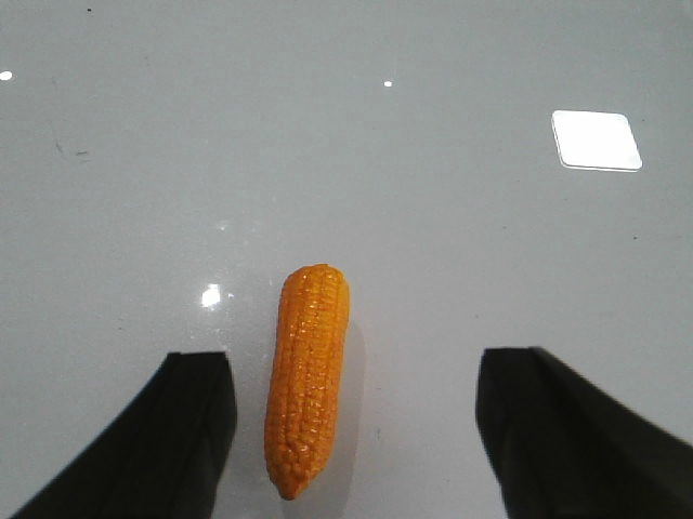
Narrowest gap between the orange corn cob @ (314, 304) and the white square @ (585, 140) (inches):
9.4
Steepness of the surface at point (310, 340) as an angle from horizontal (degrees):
8
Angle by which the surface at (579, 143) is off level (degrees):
1
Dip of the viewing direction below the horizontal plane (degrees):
55
